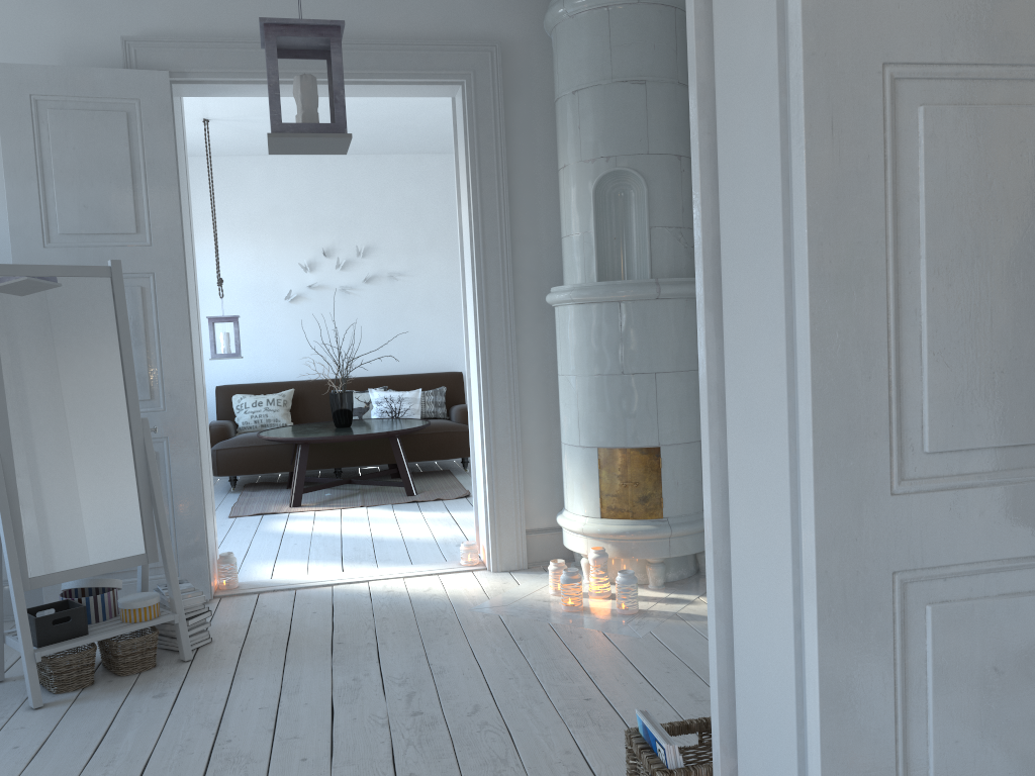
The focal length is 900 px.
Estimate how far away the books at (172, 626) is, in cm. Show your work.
Opposite edges: (156, 628), (208, 622)
Physical span ≈ 20.4 cm
Span in the image = sqrt((208 - 156)^2 + (628 - 622)^2) = 52 px
Distance = focal length * physical span / span in the image = 900 * 20.4 / 52 = 353.1 cm
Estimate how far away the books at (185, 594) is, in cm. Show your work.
Opposite edges: (155, 591), (204, 594)
Physical span ≈ 18.7 cm
Span in the image = sqrt((204 - 155)^2 + (594 - 591)^2) = 49 px
Distance = focal length * physical span / span in the image = 900 * 18.7 / 49 = 343.5 cm
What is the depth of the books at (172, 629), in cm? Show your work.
Opposite edges: (158, 631), (208, 629)
Physical span ≈ 19.5 cm
Span in the image = sqrt((208 - 158)^2 + (631 - 629)^2) = 50 px
Distance = focal length * physical span / span in the image = 900 * 19.5 / 50 = 351.0 cm
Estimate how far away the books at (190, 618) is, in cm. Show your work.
Opposite edges: (158, 628), (211, 615)
Physical span ≈ 21.1 cm
Span in the image = sqrt((211 - 158)^2 + (628 - 615)^2) = 55 px
Distance = focal length * physical span / span in the image = 900 * 21.1 / 55 = 345.3 cm
